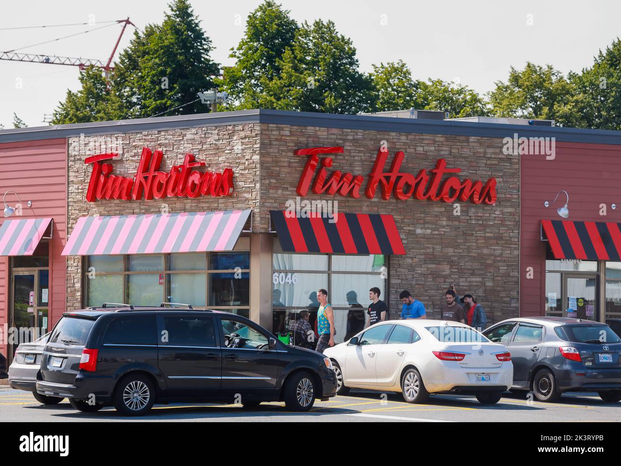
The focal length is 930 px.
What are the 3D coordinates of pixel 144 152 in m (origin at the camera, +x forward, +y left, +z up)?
(22.46, 4.02, 1.96)

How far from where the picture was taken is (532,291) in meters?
23.2

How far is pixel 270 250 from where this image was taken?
2127cm

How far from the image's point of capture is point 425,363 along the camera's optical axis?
15.6 m

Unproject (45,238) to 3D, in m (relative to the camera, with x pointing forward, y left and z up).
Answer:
(23.71, 6.79, -0.15)

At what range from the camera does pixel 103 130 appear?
76.1 feet

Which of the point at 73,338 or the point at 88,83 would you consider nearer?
the point at 73,338

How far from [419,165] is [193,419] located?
36.8 feet

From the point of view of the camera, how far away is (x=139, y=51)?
171 ft

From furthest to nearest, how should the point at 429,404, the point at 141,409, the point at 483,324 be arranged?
the point at 483,324, the point at 429,404, the point at 141,409

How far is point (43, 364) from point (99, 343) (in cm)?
115

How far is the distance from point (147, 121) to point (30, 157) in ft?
11.9

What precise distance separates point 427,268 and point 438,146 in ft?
9.81

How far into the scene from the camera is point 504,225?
23.0 metres

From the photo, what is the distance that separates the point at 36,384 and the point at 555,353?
9099 millimetres

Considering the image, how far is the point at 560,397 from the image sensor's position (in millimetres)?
18229

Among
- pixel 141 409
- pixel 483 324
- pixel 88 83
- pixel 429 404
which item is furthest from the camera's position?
pixel 88 83

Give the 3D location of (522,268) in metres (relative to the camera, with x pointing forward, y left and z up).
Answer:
(23.10, -5.29, -0.87)

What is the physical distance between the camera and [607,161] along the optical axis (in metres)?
24.0

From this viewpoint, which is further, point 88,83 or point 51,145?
point 88,83

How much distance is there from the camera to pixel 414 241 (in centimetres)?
2233

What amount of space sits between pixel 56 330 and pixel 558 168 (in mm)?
14246
